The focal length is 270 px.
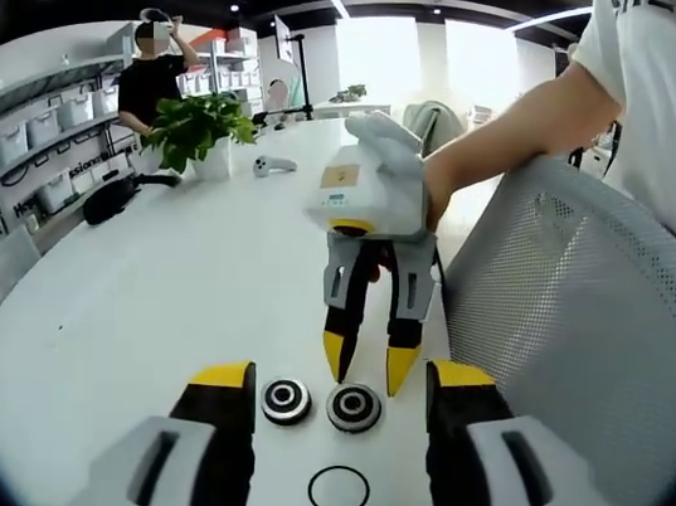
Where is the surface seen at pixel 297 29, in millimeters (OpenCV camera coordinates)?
(-940, -4771, 4171)

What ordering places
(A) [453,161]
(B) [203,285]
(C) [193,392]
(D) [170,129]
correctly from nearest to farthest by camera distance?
(C) [193,392]
(A) [453,161]
(B) [203,285]
(D) [170,129]

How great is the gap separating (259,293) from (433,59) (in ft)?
19.328

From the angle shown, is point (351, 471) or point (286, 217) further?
point (286, 217)

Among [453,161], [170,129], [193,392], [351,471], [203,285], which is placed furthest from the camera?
[170,129]

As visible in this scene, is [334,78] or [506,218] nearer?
[506,218]

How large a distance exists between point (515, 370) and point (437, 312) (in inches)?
4.39

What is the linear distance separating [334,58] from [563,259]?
5899 mm

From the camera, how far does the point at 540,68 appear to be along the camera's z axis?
3.352 meters

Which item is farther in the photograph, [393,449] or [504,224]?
[504,224]

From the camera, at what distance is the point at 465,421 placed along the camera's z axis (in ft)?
0.204

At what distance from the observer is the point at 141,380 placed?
8.21 inches

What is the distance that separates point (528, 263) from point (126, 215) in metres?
0.932

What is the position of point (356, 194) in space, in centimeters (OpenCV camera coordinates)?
(1.0, -3.1, 14.0)

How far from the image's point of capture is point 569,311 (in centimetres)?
14.5

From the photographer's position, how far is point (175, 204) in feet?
2.049

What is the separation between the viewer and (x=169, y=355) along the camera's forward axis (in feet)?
0.793

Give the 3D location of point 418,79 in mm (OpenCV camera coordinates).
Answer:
(1612, -3529, 4415)

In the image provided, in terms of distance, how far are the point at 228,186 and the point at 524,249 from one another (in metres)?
0.698

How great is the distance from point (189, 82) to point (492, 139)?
11.245 ft

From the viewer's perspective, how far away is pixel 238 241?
43.2 centimetres

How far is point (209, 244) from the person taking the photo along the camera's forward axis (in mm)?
432

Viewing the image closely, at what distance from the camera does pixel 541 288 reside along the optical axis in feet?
0.584
